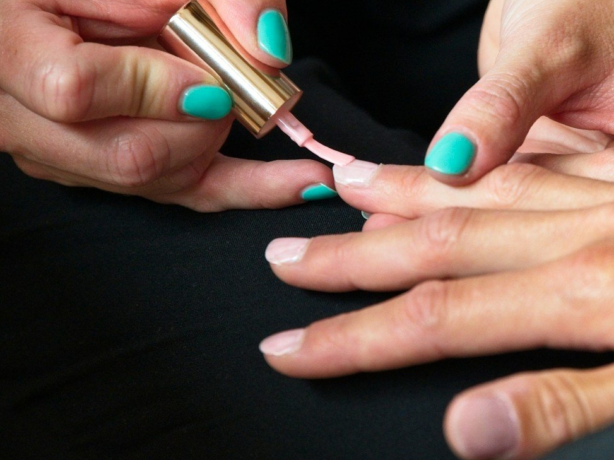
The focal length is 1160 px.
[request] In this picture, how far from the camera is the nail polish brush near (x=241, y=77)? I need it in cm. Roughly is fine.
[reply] 26 cm
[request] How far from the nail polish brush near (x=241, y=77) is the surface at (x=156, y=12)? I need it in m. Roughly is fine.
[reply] 0.03 m
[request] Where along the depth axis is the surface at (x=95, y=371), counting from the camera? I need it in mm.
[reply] 252 mm
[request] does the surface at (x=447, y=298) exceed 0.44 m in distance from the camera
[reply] No
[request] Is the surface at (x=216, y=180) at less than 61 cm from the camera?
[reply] Yes
